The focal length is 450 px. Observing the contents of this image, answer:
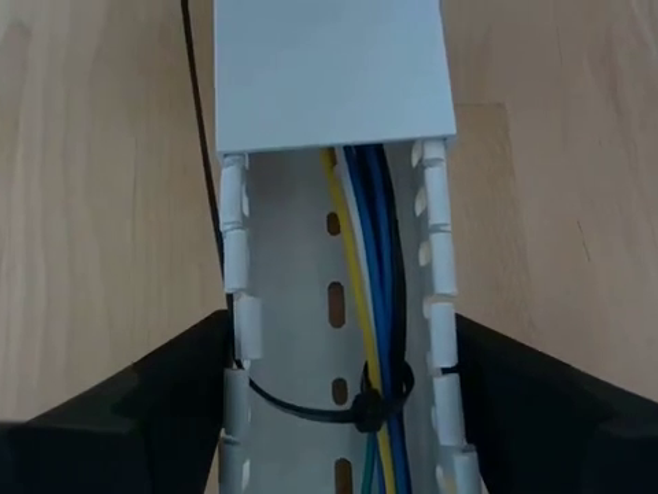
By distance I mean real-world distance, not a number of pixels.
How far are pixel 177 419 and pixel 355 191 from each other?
70mm

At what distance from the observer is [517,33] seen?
167 millimetres

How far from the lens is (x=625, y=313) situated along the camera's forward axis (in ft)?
0.48

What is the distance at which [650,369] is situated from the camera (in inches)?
5.59

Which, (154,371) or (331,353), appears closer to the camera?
(154,371)

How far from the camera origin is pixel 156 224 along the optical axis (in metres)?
0.14

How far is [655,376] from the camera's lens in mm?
142

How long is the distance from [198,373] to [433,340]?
0.153 ft

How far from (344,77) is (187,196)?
7.5cm

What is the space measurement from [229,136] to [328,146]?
2.1 centimetres

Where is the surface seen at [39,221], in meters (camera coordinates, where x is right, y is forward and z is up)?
(-0.097, 0.142, 0.009)

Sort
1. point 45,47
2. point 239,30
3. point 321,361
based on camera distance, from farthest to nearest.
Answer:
point 45,47, point 321,361, point 239,30

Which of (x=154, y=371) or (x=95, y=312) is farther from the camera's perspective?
(x=95, y=312)

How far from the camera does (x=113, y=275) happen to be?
139mm

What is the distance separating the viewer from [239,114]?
0.09 meters

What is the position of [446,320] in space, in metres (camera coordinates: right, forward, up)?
(0.024, 0.093, -0.015)

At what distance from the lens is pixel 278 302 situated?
0.452 feet
